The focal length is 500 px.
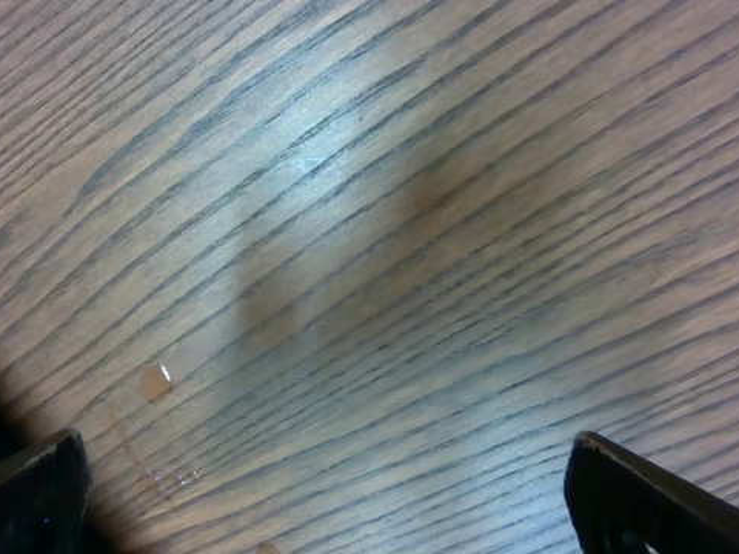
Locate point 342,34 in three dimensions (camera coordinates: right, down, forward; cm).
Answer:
(-0.8, -7.3, 14.9)

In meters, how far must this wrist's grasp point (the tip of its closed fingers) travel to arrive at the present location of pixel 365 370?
0.08

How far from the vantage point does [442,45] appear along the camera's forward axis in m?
0.15

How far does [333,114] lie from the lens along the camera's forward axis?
0.15 metres

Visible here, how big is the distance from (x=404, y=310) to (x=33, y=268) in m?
0.13

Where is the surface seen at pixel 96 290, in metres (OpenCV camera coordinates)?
(-0.097, 0.005, 0.168)

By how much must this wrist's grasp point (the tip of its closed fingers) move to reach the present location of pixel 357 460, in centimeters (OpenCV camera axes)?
(0.4, 3.2, 8.6)

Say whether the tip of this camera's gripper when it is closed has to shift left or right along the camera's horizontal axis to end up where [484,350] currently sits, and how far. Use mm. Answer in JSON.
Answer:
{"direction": "right", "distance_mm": 47}

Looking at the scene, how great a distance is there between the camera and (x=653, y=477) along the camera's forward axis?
77mm

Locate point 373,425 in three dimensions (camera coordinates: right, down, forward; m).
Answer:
(0.001, 0.052, 0.177)

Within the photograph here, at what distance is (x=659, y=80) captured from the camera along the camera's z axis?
0.497 feet

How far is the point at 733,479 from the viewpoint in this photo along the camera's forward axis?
0.588 feet

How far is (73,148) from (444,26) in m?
0.12

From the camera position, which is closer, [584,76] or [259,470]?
[584,76]

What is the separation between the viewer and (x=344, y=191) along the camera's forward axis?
0.16 metres

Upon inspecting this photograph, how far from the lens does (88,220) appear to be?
16.3 cm

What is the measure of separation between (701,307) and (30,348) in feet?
0.76

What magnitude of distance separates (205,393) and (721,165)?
181 mm

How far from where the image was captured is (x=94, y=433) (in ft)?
0.59

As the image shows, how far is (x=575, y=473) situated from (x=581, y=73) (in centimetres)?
11.3

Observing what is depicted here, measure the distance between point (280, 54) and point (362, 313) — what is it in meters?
0.09

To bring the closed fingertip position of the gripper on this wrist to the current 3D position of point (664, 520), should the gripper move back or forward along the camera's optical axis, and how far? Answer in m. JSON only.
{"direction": "back", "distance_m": 0.022}

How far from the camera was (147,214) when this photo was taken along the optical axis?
0.532ft

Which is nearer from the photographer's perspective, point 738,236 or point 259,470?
point 738,236

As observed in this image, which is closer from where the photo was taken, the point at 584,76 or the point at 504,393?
the point at 584,76
